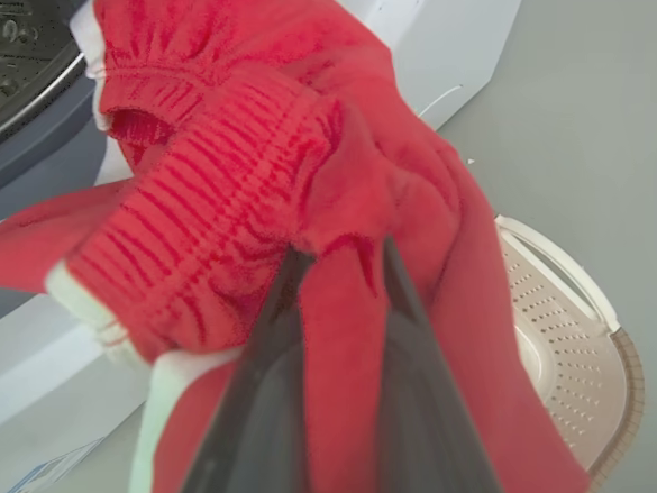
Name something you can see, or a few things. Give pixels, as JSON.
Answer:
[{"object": "cream basket", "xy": [593, 355]}, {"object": "red garment", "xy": [244, 140]}]

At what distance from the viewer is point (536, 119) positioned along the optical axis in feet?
1.924

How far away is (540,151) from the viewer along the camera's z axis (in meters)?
0.582

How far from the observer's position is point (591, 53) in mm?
586

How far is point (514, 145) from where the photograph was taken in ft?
1.926
